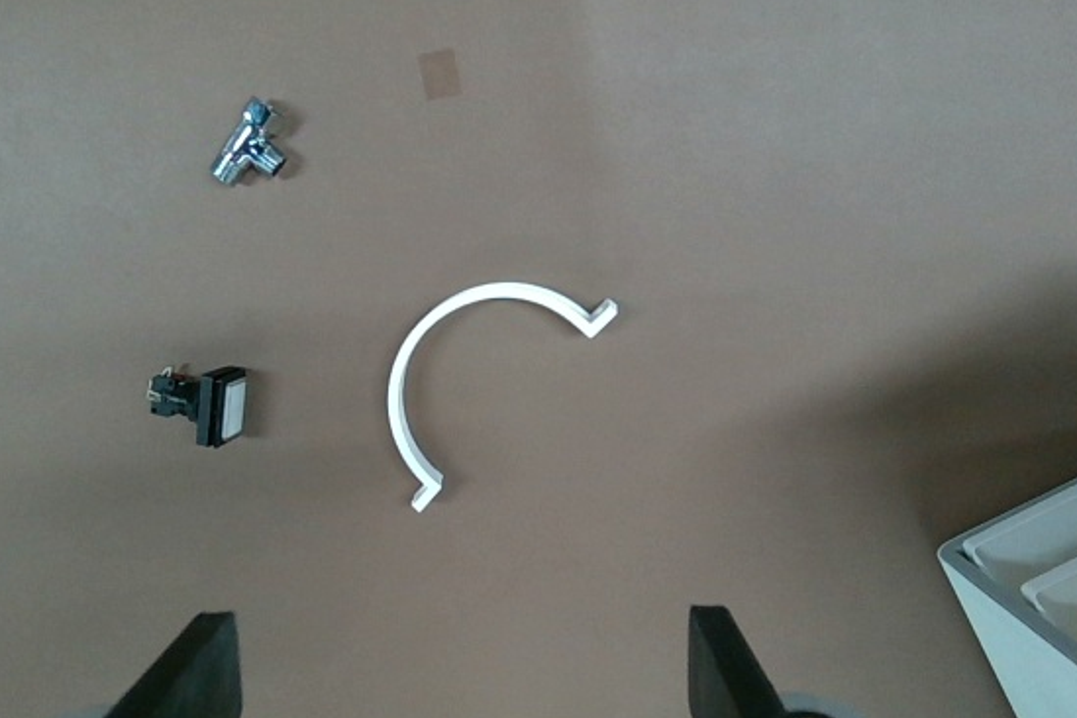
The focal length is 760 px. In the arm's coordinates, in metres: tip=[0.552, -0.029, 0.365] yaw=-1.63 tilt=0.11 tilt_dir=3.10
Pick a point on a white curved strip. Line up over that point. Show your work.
White curved strip: at (591, 322)
Where the gripper would land: (500, 320)
Gap right in the image ≈ 0.061 m
Gap up in the image ≈ 0.001 m
Image right, in the arm's axes = (cos(yaw), sin(yaw)) = (cos(-1.63), sin(-1.63)) = (-0.059, -0.998)
Image up, in the arm's axes = (-sin(yaw), cos(yaw)) = (0.998, -0.059)
Move = gap right × image right + gap up × image up = 0.061 × (-0.059, -0.998) + 0.001 × (0.998, -0.059) = (-0.003, -0.061) m
Goal = tip + move = (0.552, -0.029) + (-0.003, -0.061) = (0.549, -0.090) m
Distance to move = √((-0.003)² + (-0.061)²) = 0.061 m
Lined up to begin with (within 0.02 m)? 0.061 ≥ 0.02, so no
